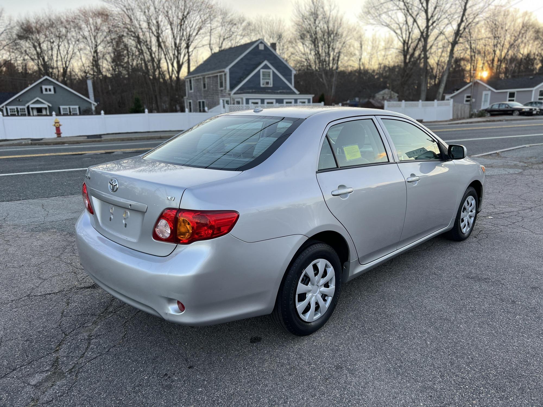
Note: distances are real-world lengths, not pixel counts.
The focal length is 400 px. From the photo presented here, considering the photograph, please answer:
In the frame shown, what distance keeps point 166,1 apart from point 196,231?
139 ft

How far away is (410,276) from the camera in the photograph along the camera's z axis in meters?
3.90

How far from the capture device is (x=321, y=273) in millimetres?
2879

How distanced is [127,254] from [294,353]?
1.29 m

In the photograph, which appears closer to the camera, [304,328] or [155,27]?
[304,328]

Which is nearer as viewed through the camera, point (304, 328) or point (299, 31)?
point (304, 328)

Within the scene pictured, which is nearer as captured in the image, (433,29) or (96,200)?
(96,200)

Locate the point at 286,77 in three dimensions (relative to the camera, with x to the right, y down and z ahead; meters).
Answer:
(1.45, -12.61, 39.91)

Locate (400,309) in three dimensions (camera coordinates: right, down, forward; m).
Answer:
(1.06, 0.87, 3.28)

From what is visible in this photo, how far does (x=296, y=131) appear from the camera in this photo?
2.98m

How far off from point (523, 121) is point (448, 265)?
32.3m

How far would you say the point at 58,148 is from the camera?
53.7 ft

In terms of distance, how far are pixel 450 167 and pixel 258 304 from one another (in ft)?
9.23

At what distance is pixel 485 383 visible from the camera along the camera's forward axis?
2408 mm

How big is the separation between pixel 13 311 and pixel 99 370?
4.02 ft

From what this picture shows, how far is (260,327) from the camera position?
9.98 feet

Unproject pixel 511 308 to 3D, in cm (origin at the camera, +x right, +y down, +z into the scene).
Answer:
(197, 86, 328)

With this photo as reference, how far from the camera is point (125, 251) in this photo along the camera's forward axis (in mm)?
2596

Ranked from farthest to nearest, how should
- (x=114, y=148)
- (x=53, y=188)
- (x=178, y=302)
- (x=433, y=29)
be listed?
(x=433, y=29) → (x=114, y=148) → (x=53, y=188) → (x=178, y=302)

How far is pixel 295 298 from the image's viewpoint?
8.93 ft

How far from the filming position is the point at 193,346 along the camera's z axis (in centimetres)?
280

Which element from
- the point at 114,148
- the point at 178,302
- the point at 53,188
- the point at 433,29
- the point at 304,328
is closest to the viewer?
the point at 178,302

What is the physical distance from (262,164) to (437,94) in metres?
42.3
